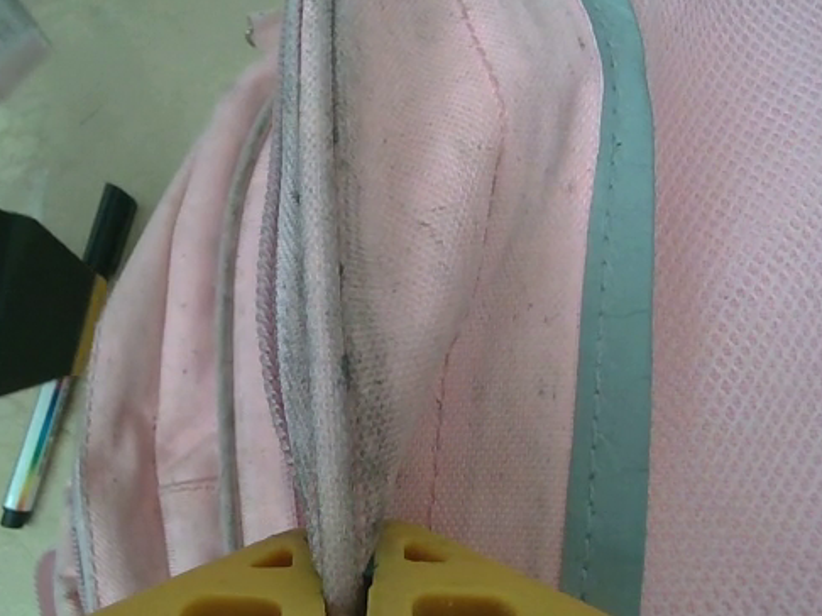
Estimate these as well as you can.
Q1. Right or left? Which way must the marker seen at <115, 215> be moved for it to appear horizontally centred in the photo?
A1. Right

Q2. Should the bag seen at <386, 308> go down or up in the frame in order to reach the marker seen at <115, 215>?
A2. Up

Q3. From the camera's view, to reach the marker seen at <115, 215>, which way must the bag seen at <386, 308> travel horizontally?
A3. Left

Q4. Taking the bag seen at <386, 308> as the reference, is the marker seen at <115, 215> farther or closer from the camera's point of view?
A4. Farther

